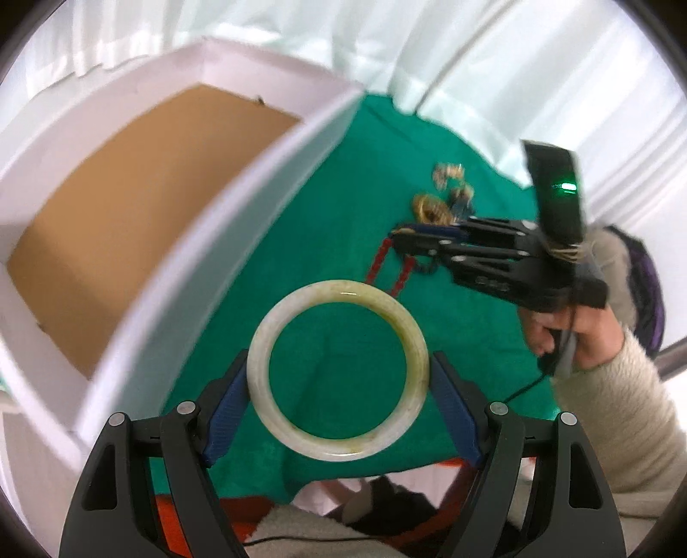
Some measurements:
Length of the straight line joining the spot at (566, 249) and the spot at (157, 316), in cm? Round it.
23
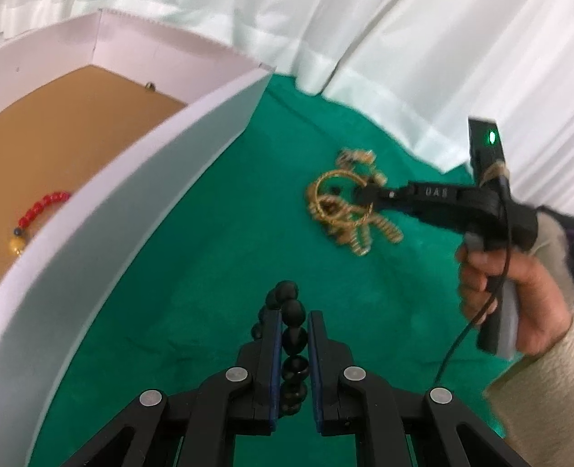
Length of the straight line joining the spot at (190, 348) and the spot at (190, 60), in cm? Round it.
31
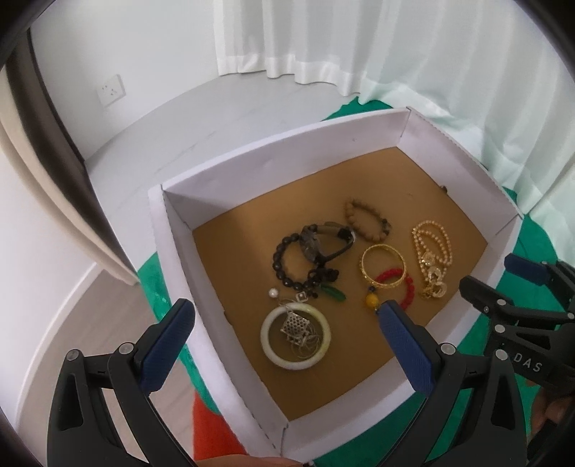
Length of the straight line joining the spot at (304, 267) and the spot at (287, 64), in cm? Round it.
71
